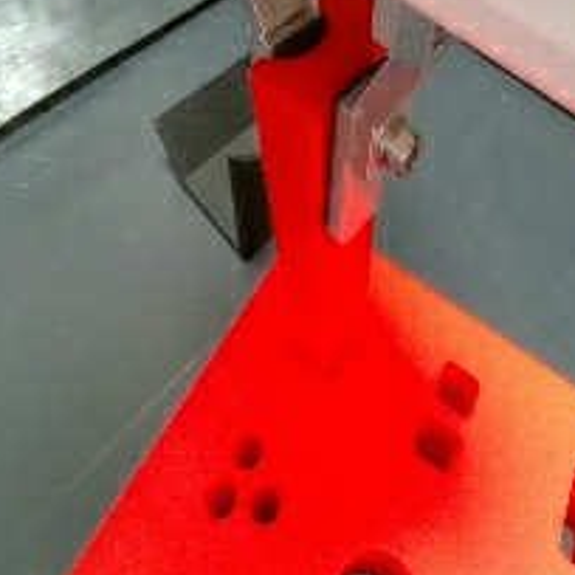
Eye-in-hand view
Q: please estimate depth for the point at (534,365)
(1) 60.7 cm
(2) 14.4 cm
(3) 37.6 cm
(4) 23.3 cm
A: 4
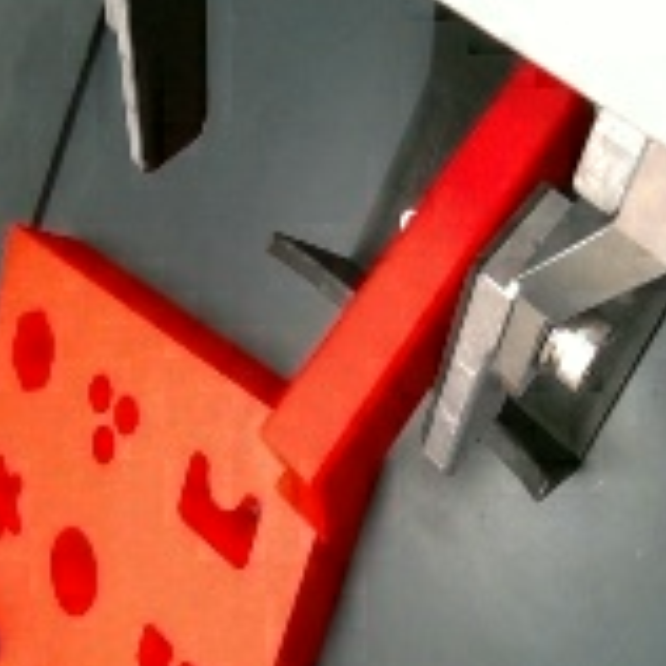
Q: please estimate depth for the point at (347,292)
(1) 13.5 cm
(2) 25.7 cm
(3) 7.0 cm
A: 2
